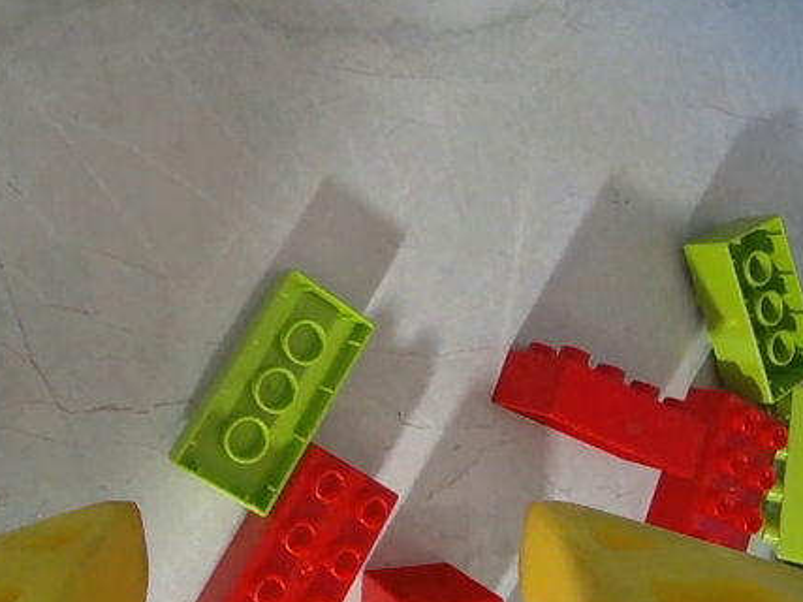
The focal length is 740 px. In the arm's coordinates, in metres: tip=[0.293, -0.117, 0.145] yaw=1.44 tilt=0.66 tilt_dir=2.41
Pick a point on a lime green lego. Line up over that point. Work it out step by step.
Lime green lego: at (247, 439)
Spot straight below the gripper: (147, 420)
Offset right in the image ≈ 0.026 m
Offset up in the image ≈ -0.006 m
Image right, in the arm's axes = (cos(yaw), sin(yaw)) = (cos(1.44), sin(1.44)) = (0.130, 0.991)
Image up, in the arm's axes = (-sin(yaw), cos(yaw)) = (-0.991, 0.130)
Move = offset right × image right + offset up × image up = 0.026 × (0.130, 0.991) + (-0.006) × (-0.991, 0.130) = (0.009, 0.025) m
New position = tip + move = (0.293, -0.117) + (0.009, 0.025) = (0.302, -0.092) m
Distance to move = √(0.009² + 0.025²) = 0.027 m
Already lined up (within 0.02 m)? 0.027 ≥ 0.02, so no
